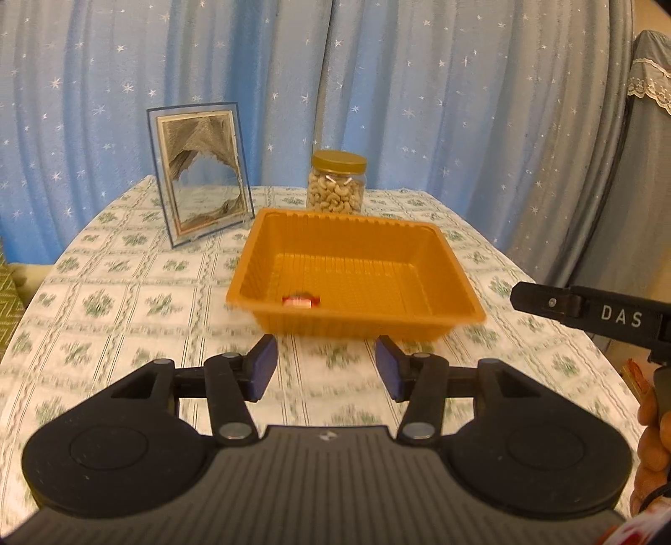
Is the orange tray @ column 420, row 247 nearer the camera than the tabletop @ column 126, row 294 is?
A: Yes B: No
B

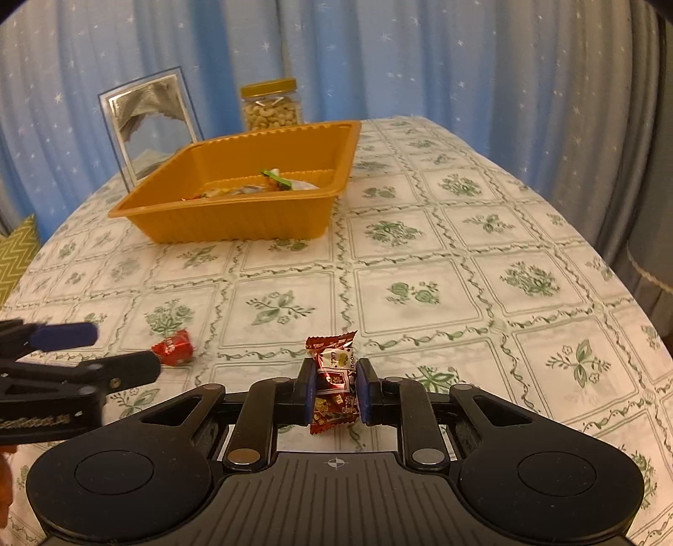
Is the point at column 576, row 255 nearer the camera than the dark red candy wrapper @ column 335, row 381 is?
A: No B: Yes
A

